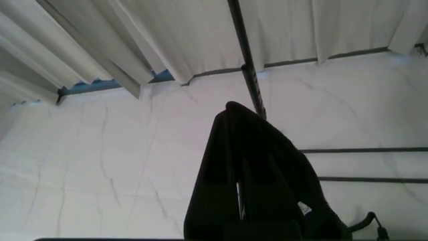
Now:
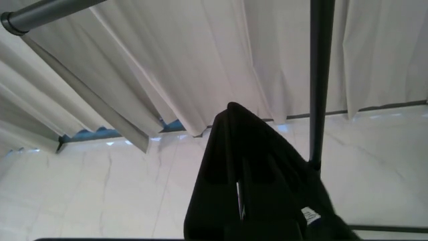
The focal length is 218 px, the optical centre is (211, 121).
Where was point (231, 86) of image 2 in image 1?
[213, 35]
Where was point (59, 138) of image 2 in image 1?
[58, 90]
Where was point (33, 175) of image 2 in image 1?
[37, 124]
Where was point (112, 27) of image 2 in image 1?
out of view
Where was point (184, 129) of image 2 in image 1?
[172, 79]
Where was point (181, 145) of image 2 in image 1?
[170, 93]
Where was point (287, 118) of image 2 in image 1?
[264, 66]
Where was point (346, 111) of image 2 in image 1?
[316, 58]
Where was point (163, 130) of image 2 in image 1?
[153, 79]
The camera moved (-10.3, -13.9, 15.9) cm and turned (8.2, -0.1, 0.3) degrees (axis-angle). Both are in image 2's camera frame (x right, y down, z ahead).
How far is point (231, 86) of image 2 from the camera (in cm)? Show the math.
Match in image 1: (213, 35)
Lens distortion: small
Without the rotation = (213, 35) rotated by (-8.2, 0.1, -0.3) degrees = (213, 69)
Parallax in x = 213 - 231 = -18 px
Pixels from centre = 213 - 211 = 2 px
Depth = (focal length · move right - pixels from centre · move ahead) / parallax = (218 · (-10.3) - 2 · 15.9) / (-18) = (-2245.4 - 31.8) / (-18) = -2277.2 / (-18) = 126.5 cm
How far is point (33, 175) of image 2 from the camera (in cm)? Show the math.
Match in image 1: (37, 124)
Lens distortion: small
Without the rotation = (37, 124) rotated by (-8.2, 0.1, -0.3) degrees = (36, 156)
Parallax in y = 156 - 175 = -19 px
Pixels from centre = 156 - 121 = 35 px
Depth = (focal length · move down - pixels from centre · move ahead) / parallax = (218 · (-13.9) - 35 · 15.9) / (-19) = (-3030.2 - 556.5) / (-19) = -3586.7 / (-19) = 188.8 cm
